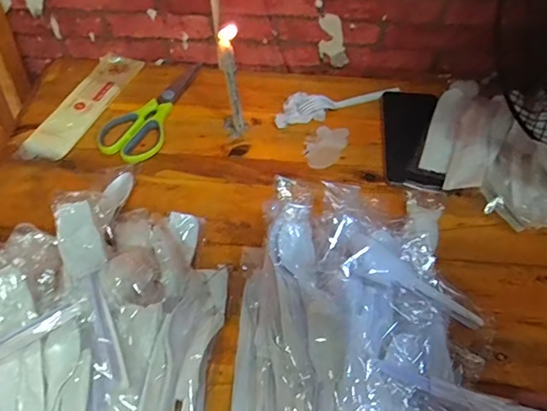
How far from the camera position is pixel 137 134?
22.78 inches

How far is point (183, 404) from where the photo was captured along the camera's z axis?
0.369 metres

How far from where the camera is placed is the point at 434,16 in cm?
63.7

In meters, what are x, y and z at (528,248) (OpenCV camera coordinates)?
(0.274, 0.046, 0.491)

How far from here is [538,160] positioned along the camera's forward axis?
481mm

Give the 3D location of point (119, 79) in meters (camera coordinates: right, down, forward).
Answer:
(-0.212, -0.174, 0.642)

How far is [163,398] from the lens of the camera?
369 mm

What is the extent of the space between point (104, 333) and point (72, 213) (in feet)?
0.343

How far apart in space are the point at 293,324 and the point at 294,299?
0.022 meters

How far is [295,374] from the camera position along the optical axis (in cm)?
35.6

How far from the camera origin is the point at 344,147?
58.0 cm

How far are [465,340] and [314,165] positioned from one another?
0.259 metres

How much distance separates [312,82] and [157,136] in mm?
232

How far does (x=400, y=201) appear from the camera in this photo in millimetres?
518

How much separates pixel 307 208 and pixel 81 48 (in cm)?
44.6

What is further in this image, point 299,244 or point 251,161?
point 251,161

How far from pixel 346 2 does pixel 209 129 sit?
0.234 meters

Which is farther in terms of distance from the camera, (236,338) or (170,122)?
(170,122)

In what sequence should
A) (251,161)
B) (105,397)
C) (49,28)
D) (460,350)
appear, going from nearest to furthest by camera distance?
1. (105,397)
2. (460,350)
3. (251,161)
4. (49,28)

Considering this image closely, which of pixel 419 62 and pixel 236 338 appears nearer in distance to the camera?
pixel 236 338

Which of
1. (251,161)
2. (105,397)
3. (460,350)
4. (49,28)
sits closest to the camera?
(105,397)

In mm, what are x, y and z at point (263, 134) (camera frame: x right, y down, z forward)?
(-12, -91, 590)

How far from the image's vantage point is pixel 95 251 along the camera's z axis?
0.383 metres
